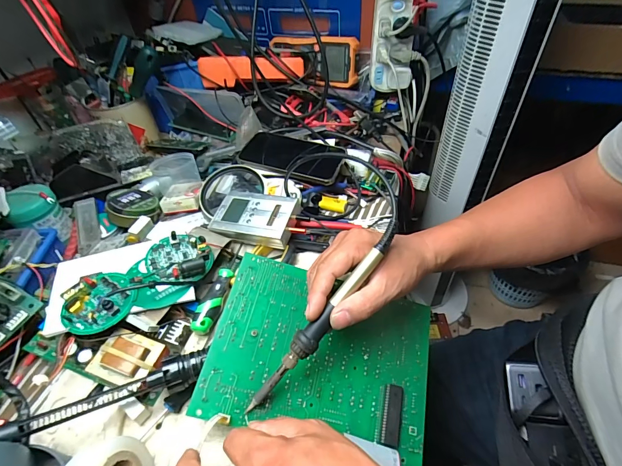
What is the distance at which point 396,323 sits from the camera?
0.377 meters

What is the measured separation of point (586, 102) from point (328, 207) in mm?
657

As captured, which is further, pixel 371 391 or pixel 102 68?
pixel 102 68

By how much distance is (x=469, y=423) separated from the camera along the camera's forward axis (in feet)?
1.533

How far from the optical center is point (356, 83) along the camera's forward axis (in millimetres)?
690

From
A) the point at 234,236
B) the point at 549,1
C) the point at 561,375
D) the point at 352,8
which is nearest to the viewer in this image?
the point at 561,375

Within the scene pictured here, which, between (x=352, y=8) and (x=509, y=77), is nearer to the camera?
(x=509, y=77)

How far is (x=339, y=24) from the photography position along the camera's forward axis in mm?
686

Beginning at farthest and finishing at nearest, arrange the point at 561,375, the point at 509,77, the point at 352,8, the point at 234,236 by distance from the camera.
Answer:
the point at 352,8, the point at 509,77, the point at 234,236, the point at 561,375

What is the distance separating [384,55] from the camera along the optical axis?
2.093ft

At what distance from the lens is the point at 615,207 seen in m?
0.327

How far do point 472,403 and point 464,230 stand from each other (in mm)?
261

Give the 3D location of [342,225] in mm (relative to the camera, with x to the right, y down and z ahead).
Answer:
(45, -11, 482)

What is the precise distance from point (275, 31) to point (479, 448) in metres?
0.779

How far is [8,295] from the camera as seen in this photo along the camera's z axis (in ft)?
1.211

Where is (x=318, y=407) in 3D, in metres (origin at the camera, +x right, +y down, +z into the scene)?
(0.007, 0.162, 0.325)

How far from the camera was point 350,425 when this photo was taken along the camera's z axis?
0.323 metres

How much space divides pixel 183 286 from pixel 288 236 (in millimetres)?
136

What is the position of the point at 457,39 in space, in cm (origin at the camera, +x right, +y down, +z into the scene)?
(30.7, -40.4, 71.6)

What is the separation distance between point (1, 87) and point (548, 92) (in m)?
0.982

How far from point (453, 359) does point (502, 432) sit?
127 millimetres

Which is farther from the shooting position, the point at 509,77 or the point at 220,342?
the point at 509,77

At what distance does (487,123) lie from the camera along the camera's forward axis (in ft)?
2.145
